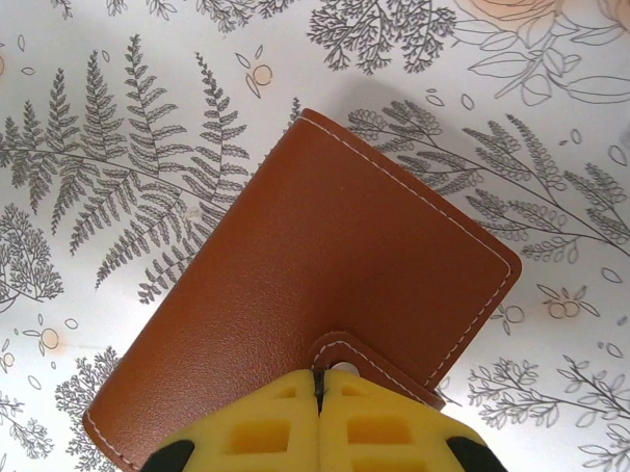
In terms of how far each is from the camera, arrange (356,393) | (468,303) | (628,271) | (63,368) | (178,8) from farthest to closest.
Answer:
(63,368) > (178,8) > (628,271) > (468,303) > (356,393)

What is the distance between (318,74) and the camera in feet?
0.469

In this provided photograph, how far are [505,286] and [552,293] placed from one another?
0.037 meters

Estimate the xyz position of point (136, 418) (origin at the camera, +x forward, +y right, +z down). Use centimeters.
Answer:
(10.6, -4.7, 4.8)

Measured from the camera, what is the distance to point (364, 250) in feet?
0.339

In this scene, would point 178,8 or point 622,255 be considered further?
point 178,8

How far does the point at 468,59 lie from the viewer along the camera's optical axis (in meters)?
0.131

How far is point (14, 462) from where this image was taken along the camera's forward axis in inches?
7.21

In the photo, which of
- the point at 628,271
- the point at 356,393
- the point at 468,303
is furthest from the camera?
the point at 628,271

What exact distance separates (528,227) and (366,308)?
0.065m

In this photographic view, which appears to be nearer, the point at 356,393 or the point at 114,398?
the point at 356,393

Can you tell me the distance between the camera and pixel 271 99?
14.7cm

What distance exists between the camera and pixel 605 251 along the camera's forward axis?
12.5 cm

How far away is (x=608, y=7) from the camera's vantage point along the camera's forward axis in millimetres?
122

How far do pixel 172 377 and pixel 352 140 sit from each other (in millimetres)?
78

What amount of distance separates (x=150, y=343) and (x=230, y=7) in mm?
121

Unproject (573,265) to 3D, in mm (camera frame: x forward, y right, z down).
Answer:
(127, 82, 9)

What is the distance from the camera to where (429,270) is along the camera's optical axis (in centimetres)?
10.3

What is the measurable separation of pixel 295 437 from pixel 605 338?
0.113m

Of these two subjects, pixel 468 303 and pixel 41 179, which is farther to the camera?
pixel 41 179

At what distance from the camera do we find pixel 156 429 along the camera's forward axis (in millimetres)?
106

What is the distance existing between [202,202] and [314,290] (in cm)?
7.2

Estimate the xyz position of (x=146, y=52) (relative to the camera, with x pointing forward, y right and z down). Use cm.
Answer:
(15.8, -6.6, -7.2)
